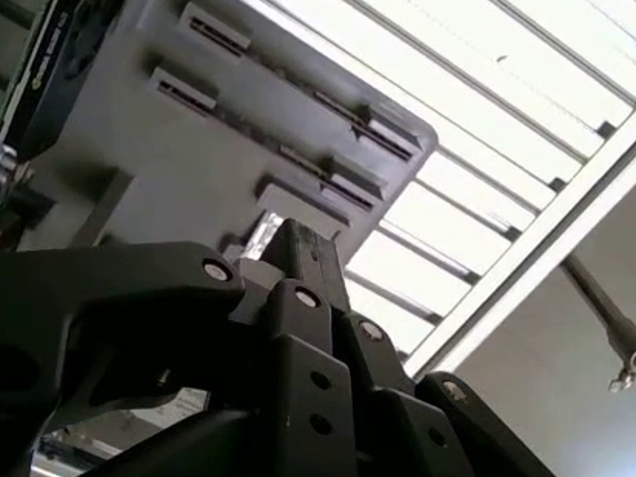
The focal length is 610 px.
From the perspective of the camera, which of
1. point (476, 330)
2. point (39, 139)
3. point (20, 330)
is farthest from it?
point (476, 330)

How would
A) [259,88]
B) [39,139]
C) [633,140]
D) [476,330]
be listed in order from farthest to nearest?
1. [476,330]
2. [633,140]
3. [259,88]
4. [39,139]

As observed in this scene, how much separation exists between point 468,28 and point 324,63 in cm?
8.0

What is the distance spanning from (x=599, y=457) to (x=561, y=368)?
36.6cm

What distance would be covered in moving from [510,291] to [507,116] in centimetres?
12.2

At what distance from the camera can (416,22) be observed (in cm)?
33.8

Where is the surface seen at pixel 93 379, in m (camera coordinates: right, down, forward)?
(-0.036, 0.023, 0.094)

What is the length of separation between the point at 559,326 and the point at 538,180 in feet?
3.801

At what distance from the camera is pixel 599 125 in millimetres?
370

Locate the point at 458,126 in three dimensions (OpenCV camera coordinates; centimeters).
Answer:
(8.1, -6.5, 36.6)

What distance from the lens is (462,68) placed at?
35.1cm

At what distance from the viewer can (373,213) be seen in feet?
1.240

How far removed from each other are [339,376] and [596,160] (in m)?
0.334

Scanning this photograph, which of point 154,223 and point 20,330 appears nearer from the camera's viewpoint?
point 20,330

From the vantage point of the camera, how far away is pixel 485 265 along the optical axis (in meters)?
0.410

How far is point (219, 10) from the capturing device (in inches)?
12.72

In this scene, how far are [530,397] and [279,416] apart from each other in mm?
1610

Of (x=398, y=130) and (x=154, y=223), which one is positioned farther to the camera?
(x=154, y=223)

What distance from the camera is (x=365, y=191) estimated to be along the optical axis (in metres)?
0.361

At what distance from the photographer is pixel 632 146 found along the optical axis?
1.250ft

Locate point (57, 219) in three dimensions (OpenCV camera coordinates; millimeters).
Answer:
(-164, -12, 373)

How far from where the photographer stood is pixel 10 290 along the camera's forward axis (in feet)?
0.257
